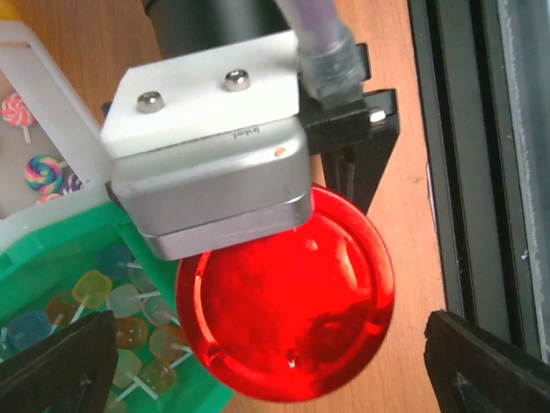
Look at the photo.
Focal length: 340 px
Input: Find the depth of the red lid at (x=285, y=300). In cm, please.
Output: 9.7
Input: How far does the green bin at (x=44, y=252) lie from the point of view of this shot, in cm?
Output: 15.8
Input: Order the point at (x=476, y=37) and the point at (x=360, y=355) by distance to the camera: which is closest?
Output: point at (x=360, y=355)
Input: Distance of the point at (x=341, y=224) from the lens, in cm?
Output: 9.5
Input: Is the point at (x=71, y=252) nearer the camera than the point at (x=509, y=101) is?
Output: Yes.
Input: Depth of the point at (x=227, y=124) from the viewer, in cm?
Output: 6.7
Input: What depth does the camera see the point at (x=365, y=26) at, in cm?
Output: 22.9
